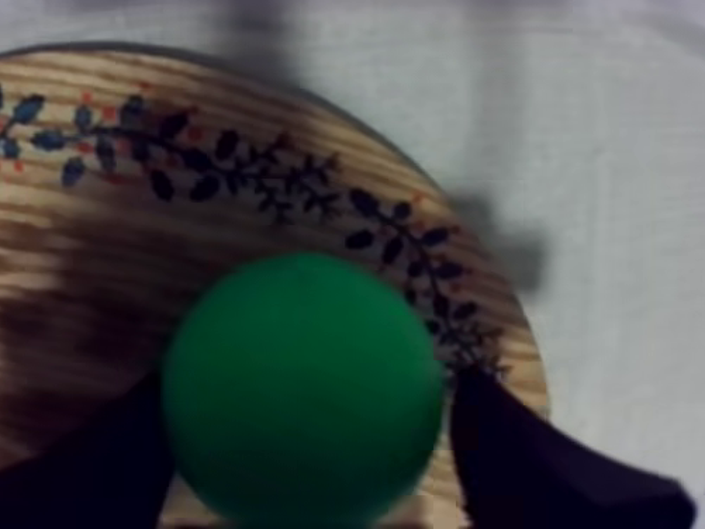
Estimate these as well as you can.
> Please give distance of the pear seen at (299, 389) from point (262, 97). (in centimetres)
Straight line: 6.6cm.
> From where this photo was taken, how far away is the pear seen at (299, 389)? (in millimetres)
Close to 103mm.
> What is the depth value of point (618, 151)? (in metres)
0.158m, roughly.
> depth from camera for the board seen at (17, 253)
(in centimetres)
It's about 12.0cm away.
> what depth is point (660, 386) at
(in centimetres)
I'd estimate 19.3cm.
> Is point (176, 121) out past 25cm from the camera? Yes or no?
no
